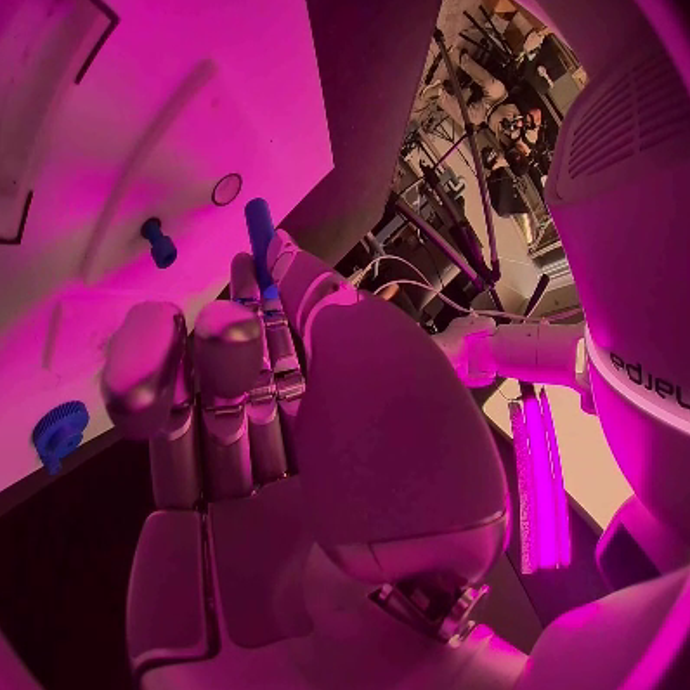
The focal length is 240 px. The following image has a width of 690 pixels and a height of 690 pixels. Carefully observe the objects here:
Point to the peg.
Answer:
(262, 243)

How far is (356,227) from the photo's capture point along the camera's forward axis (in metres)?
0.53

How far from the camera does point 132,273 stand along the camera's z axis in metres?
0.11

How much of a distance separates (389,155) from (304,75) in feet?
0.82

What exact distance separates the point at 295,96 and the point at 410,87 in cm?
16.1

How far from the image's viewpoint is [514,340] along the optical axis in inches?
14.93

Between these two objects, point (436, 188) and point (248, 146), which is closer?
point (248, 146)

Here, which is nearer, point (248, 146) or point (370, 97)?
point (248, 146)

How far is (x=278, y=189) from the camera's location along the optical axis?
18.2 centimetres

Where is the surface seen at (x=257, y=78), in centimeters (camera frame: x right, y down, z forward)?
(-4.3, -11.0, 8.4)

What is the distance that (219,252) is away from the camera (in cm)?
18.1

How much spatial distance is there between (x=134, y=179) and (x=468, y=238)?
760 mm

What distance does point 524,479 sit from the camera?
0.45 meters

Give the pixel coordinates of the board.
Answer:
(143, 77)

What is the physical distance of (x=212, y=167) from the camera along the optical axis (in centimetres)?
10.6

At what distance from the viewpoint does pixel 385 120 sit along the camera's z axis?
0.711ft

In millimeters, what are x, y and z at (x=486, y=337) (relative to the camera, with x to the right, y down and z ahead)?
(281, -11, 418)

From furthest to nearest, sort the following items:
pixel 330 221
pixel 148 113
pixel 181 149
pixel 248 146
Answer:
pixel 330 221 > pixel 248 146 > pixel 181 149 > pixel 148 113

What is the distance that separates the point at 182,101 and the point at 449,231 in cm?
81.6
